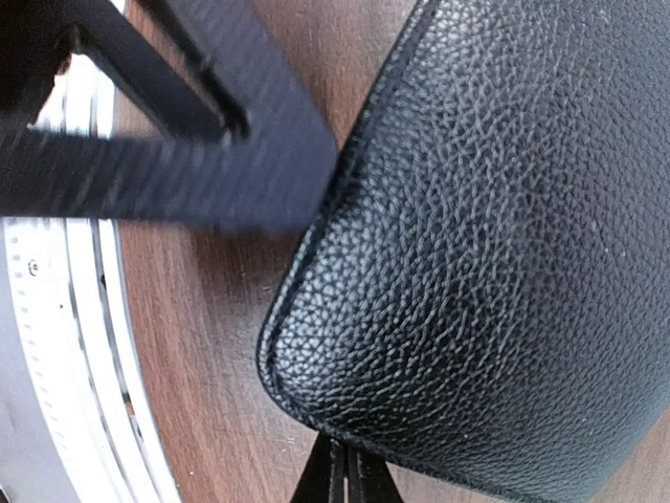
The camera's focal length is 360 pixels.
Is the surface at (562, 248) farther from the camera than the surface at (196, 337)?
No
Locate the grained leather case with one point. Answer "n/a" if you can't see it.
(503, 231)
